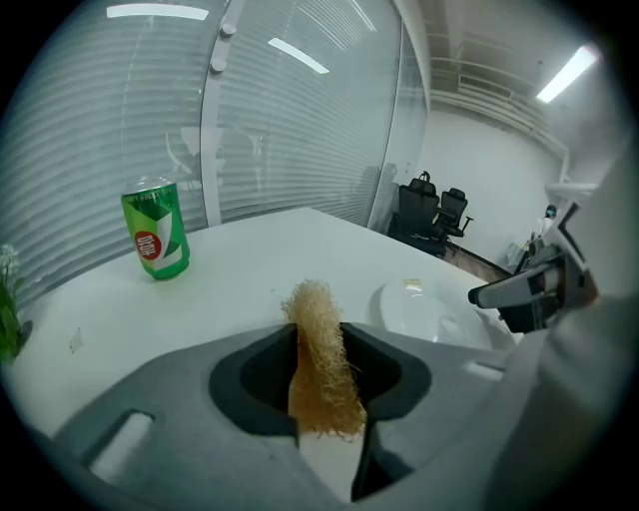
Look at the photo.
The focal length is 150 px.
Query: Give the depth of the tan loofah scrubber at (315, 304) relative to the camera.
Result: 9.1 cm
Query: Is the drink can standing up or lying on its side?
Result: The can is standing upright on the table.
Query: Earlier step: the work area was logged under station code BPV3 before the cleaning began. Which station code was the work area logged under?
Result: BPV3
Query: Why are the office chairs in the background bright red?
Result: They aren't red; they're black.
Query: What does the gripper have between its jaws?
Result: A tan, fibrous loofah-like scrubber
